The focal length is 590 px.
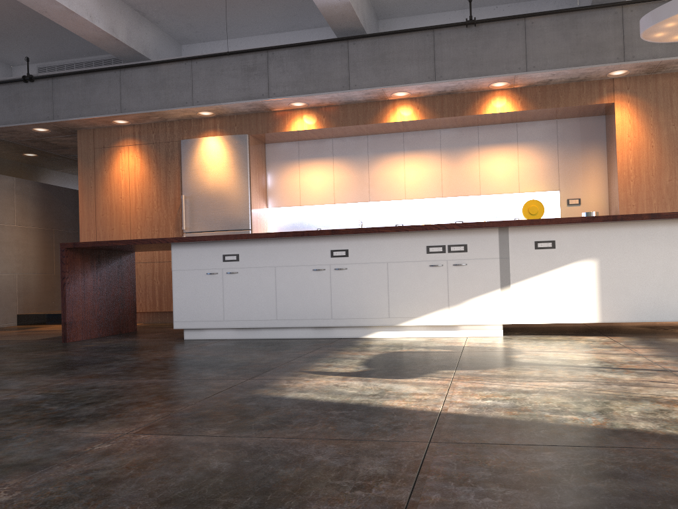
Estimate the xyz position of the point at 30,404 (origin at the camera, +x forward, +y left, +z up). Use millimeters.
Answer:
(2717, 1544, -636)

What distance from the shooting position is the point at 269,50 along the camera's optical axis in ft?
22.9

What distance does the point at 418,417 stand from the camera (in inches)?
87.6

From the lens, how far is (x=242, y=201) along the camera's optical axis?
7.61 m

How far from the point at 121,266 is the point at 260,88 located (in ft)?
8.70

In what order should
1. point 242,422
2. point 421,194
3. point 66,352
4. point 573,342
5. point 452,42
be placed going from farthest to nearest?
point 421,194 → point 452,42 → point 66,352 → point 573,342 → point 242,422

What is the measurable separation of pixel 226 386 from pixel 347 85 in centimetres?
474

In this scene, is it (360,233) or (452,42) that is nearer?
(360,233)

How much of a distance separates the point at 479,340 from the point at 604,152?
12.6 feet

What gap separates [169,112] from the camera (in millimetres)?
7471

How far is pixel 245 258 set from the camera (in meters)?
5.38

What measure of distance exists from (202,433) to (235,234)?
336 centimetres

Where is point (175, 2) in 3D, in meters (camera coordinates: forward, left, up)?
(7.19, 2.32, 3.24)

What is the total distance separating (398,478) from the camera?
1566mm

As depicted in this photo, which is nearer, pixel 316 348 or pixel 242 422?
pixel 242 422

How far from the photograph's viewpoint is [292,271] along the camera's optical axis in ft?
17.4

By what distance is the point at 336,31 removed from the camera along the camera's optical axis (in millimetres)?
6981

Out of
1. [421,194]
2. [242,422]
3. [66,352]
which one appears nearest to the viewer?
[242,422]

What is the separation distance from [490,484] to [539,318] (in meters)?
3.52

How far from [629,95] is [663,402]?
17.4 feet

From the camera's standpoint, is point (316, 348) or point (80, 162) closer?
point (316, 348)

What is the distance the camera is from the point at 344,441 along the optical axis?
194 centimetres

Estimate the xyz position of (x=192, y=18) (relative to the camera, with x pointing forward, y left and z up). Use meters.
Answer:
(7.64, 2.24, 3.23)
